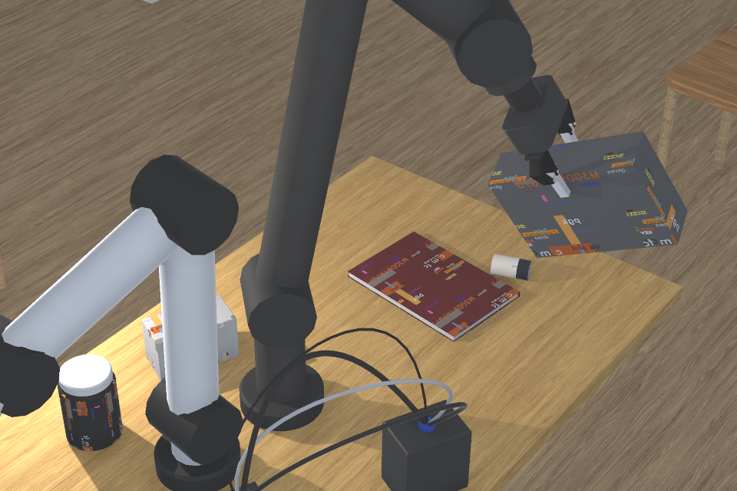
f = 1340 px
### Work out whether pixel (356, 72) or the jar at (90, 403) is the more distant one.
pixel (356, 72)

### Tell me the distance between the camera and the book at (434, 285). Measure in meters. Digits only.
2.12

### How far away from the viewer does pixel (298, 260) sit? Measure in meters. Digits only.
1.73

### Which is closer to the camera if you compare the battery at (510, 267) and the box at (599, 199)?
box

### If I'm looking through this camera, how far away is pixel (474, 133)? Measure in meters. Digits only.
4.10

